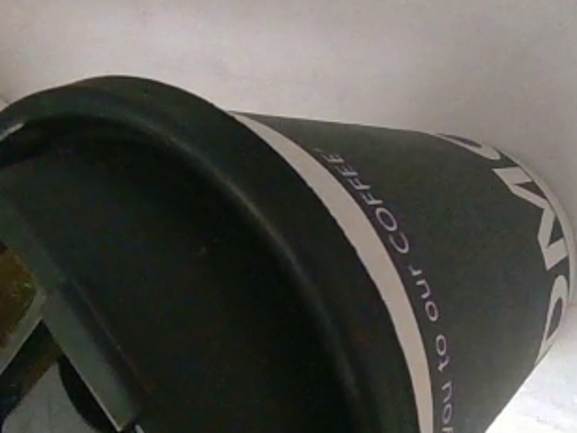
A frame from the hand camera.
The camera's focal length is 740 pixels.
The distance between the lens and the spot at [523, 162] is 177 millimeters.
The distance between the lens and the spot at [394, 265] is 93 millimeters.
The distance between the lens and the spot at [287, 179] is 87 millimeters.
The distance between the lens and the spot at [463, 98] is 185 millimeters.
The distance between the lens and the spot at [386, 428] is 80 millimeters.
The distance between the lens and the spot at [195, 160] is 84 millimeters.
